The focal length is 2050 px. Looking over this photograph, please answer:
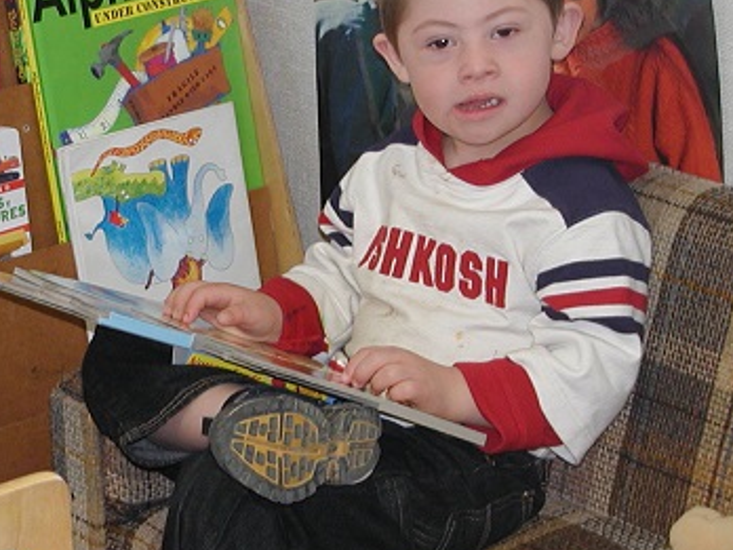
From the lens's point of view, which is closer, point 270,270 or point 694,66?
point 694,66

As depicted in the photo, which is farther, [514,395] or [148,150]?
[148,150]

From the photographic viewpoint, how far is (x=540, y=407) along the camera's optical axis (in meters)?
2.33

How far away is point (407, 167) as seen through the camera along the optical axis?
2.59 m

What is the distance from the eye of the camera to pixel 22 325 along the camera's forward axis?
9.87ft

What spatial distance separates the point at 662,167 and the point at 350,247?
1.39 feet

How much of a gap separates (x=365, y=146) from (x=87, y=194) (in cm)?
43

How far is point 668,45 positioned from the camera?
2582 mm

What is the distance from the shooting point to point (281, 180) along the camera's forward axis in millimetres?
3279

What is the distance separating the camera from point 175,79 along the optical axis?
3.12 metres

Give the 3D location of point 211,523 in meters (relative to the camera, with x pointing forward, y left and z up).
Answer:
(2.28, 0.17, -0.28)

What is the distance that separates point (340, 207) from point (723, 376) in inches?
23.0

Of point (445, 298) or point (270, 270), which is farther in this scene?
point (270, 270)

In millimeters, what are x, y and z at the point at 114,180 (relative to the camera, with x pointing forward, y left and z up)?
(3053, 376, 141)

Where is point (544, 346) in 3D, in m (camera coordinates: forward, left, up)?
(2.37, -0.21, -0.08)

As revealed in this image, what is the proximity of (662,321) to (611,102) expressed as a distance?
28 centimetres

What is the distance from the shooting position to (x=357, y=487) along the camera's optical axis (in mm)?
2322

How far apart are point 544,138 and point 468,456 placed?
15.2 inches

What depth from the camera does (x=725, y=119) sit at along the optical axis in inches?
101

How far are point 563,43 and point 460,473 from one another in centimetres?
54

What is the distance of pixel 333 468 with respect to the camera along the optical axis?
226cm
